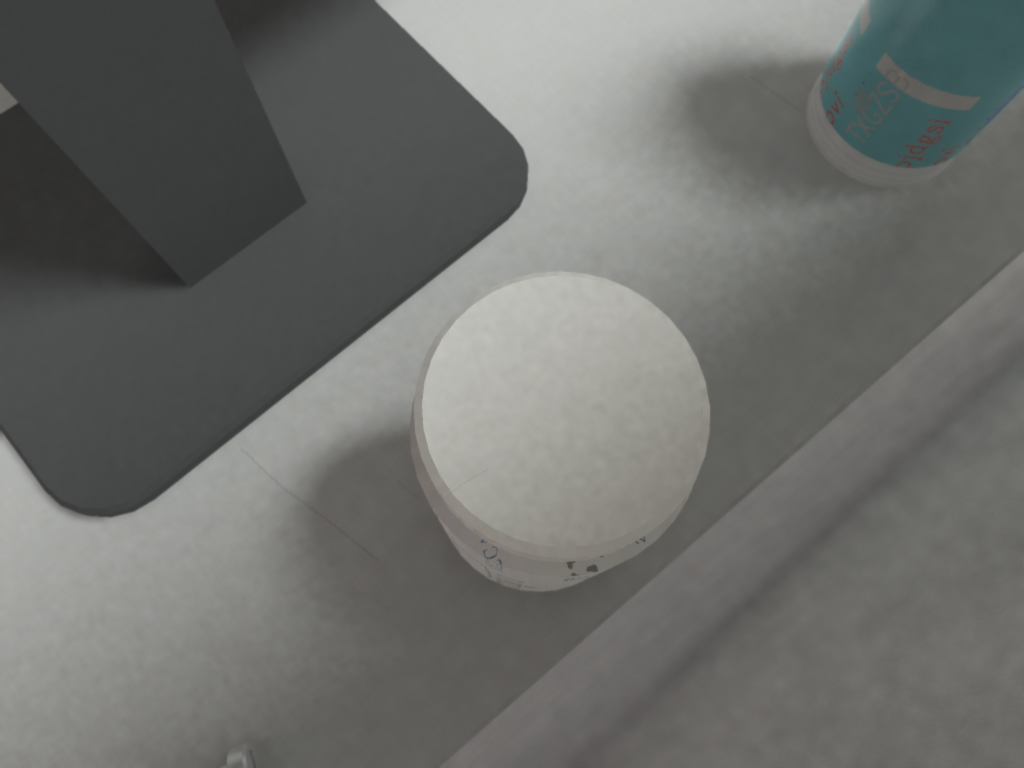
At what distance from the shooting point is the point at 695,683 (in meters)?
0.247

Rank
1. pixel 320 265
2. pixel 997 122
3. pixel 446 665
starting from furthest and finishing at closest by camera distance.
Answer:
pixel 997 122
pixel 320 265
pixel 446 665

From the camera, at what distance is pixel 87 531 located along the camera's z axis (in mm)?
275

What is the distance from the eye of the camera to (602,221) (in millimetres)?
314

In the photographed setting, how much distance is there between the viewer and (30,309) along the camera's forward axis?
288mm

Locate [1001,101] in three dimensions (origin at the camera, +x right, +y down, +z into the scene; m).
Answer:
(0.172, -0.099, 0.271)

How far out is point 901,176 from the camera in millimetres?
313

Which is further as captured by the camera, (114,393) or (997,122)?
(997,122)

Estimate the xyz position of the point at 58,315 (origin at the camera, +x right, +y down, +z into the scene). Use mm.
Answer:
(-169, -25, 288)

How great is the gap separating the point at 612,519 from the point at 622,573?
0.123 metres

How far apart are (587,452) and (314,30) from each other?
0.828 feet

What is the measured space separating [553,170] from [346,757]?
23.3 cm

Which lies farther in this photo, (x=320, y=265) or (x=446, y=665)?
(x=320, y=265)

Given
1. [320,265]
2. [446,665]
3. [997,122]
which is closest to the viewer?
[446,665]

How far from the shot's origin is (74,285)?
0.956ft

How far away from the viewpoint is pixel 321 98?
0.317 m

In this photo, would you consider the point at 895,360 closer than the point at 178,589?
No

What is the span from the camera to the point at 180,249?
271 millimetres

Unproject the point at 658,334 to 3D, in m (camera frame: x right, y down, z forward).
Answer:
(0.032, -0.011, 0.171)

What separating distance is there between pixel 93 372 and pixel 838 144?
30.1cm

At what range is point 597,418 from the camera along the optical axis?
165 millimetres

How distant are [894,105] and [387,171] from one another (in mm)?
191

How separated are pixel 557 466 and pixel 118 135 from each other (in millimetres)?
157
